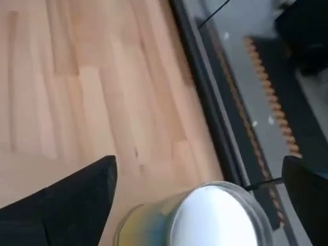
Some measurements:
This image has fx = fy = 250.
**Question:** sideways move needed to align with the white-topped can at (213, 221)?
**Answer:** Right by 8 millimetres

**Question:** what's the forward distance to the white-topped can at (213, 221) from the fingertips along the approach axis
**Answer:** Approximately 17 millimetres

